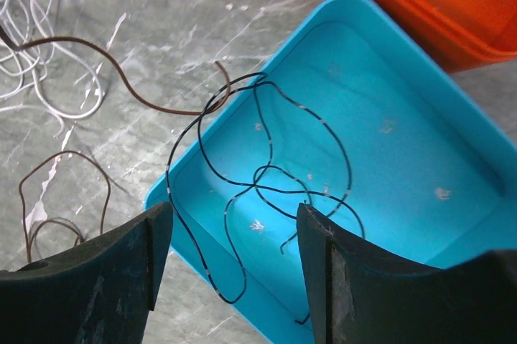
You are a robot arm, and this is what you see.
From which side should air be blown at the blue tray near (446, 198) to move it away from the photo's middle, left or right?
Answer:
Left
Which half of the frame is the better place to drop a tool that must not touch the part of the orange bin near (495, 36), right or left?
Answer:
Left
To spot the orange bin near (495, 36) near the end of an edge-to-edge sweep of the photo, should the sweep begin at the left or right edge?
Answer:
Left
